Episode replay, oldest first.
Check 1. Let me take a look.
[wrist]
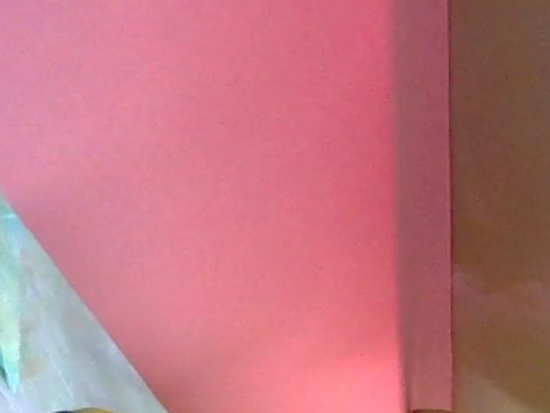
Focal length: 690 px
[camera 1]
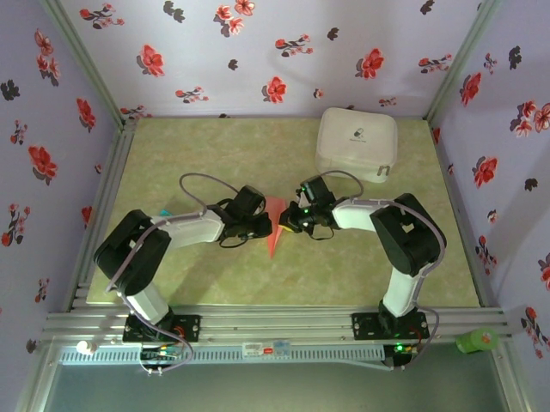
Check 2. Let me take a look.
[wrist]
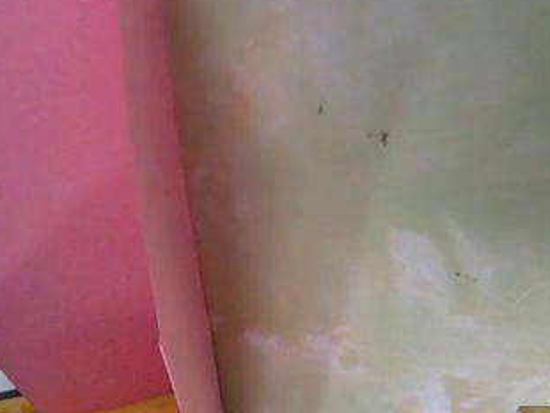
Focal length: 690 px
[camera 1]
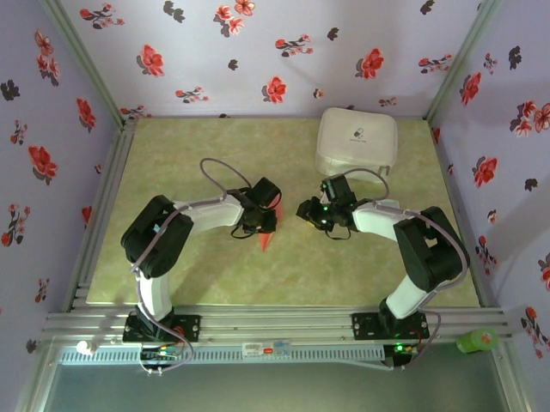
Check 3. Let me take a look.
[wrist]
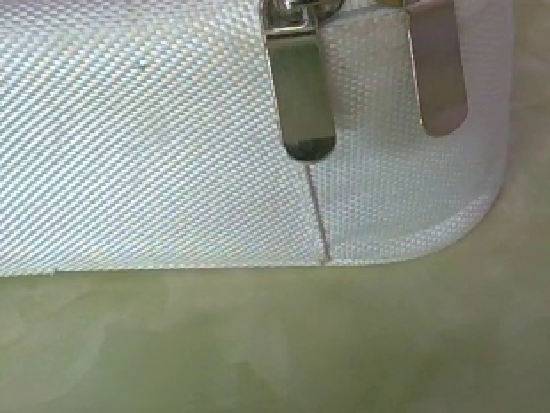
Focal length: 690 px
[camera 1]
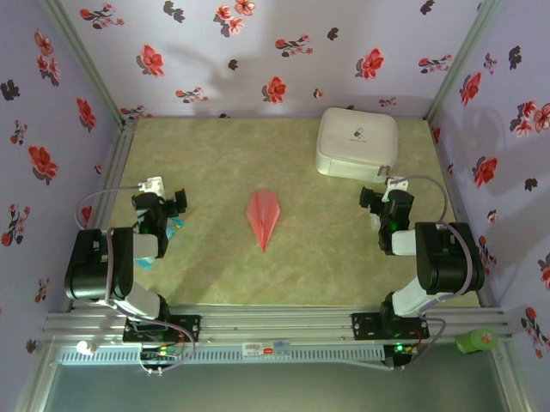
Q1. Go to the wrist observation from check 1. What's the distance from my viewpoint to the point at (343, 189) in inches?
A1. 4.1 in.

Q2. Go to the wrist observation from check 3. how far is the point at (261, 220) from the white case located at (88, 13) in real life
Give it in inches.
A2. 2.5 in.

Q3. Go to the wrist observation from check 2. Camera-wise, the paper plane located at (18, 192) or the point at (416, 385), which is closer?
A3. The point at (416, 385).

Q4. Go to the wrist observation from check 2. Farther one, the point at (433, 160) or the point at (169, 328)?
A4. The point at (169, 328).

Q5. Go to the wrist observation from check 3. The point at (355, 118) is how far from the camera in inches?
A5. 5.5 in.

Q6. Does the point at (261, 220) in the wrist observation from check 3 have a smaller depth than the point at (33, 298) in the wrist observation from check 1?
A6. Yes.

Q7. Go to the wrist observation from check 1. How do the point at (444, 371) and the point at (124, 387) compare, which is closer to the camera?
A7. The point at (444, 371).

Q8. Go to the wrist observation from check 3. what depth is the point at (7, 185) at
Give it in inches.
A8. 6.7 in.

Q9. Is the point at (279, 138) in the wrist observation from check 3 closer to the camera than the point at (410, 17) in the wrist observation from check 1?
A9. No.

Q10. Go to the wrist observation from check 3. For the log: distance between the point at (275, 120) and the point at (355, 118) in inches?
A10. 0.6 in.

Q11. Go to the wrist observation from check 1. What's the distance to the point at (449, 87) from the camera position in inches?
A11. 3.5 in.

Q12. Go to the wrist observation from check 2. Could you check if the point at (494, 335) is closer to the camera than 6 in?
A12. Yes.

